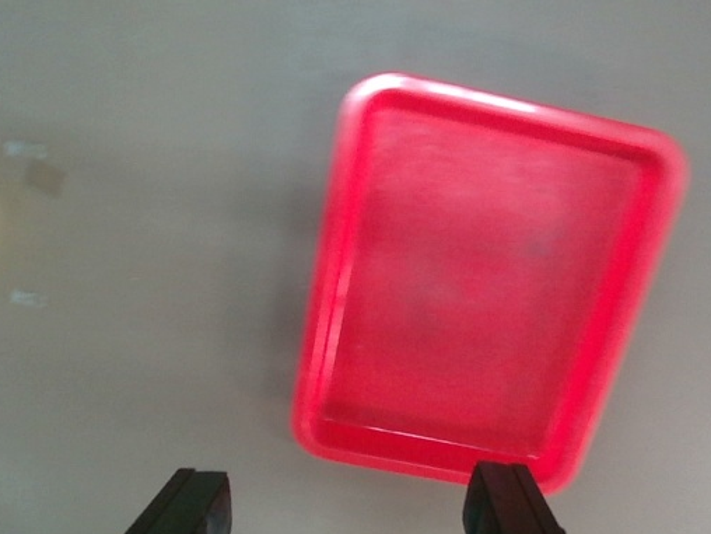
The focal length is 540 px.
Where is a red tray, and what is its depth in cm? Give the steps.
Location: (489, 282)
Endpoints: (449, 481), (522, 101)
Apparent size = √((522 - 449)² + (481 - 101)²) = 387 px
True size ≈ 33.3 cm
Depth = focal length × true size / apparent size = 540 × 33.3 / 387 = 46.5 cm
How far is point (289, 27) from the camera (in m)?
0.411
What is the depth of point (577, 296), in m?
0.470
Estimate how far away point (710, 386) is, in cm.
49.7
